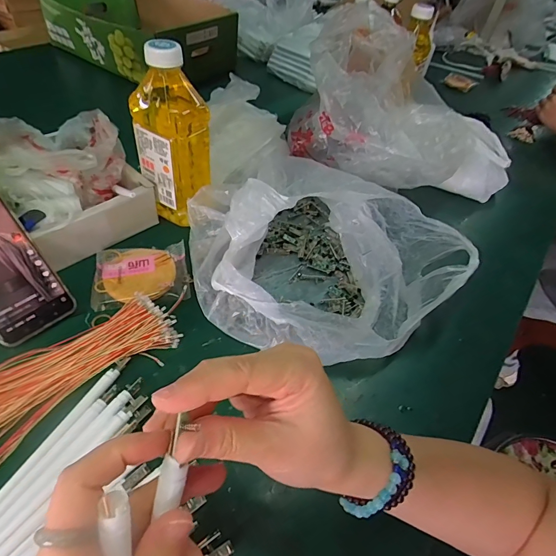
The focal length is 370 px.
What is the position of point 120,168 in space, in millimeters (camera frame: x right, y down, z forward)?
(-215, -149, 507)

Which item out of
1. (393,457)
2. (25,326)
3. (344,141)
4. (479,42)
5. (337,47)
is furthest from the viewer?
(479,42)

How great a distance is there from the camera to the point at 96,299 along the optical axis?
43.7 centimetres

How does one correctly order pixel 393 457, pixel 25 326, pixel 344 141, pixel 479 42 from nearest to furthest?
pixel 393 457 → pixel 25 326 → pixel 344 141 → pixel 479 42

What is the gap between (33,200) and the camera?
16.28 inches

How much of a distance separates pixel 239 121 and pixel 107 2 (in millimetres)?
797

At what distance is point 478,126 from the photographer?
0.641m

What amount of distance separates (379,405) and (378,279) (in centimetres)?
15.6

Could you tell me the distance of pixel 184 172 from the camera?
478 mm

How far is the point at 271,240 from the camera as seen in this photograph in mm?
533

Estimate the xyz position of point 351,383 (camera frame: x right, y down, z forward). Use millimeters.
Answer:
(79, 112, 402)

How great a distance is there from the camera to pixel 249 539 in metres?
0.293

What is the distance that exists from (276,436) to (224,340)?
247 mm

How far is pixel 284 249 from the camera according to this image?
1.727 feet

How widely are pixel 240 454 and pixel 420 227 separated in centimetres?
41.6

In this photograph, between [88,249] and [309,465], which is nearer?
[309,465]

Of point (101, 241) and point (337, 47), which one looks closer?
point (101, 241)

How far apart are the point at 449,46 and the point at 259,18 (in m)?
0.683

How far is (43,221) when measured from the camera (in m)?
0.418

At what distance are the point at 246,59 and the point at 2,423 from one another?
105.1 centimetres

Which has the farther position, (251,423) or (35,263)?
(35,263)

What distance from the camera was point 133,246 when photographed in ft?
1.653

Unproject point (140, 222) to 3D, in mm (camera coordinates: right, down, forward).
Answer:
(-192, -77, 522)
